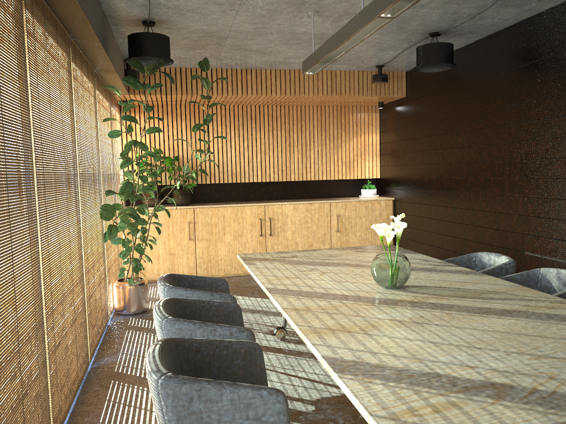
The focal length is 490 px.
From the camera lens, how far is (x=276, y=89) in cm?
805

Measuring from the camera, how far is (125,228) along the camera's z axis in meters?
5.85

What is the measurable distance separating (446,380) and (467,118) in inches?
218

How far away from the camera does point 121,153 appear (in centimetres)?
599

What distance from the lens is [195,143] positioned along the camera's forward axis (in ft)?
29.9

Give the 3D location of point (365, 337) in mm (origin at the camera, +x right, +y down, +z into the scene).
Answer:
(431, 660, 2573)

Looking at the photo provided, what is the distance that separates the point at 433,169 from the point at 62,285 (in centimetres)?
587

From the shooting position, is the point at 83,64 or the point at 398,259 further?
the point at 83,64

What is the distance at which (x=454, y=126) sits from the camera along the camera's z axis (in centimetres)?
716

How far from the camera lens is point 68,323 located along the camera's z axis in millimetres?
3847

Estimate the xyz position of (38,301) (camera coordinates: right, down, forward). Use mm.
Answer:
(-1519, 559, 3050)

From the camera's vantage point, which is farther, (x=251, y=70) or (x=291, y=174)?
(x=291, y=174)

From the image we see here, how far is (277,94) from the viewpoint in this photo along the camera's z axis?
8051 mm

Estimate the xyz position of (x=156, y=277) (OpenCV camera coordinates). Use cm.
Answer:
(-215, 112, 836)

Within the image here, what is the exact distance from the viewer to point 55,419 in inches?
131

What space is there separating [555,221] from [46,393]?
5096 millimetres

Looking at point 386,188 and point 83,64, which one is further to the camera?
point 386,188

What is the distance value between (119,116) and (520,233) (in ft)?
21.3

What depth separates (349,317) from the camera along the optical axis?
9.61 ft

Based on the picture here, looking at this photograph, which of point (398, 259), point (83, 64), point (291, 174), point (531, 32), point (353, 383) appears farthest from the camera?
point (291, 174)

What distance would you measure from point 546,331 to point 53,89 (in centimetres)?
365

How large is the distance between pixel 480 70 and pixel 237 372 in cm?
546

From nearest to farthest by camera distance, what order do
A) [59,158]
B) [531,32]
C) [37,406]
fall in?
1. [37,406]
2. [59,158]
3. [531,32]
